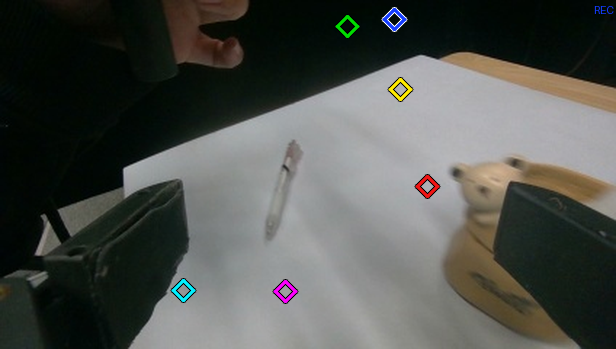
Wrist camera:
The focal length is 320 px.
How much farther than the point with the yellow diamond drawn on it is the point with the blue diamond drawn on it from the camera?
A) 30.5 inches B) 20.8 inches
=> A
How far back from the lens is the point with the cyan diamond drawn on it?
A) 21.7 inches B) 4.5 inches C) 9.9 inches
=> C
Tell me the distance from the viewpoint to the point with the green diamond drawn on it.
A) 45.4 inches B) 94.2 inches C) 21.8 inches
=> A
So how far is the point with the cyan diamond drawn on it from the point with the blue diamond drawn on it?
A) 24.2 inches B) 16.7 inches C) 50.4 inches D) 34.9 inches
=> C
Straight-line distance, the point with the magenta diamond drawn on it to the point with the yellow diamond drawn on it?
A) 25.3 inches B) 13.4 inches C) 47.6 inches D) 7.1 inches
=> B
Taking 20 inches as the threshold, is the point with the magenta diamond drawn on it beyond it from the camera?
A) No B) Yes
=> A
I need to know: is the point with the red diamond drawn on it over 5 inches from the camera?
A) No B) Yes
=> B
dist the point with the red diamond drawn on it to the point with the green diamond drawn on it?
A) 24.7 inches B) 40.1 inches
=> B
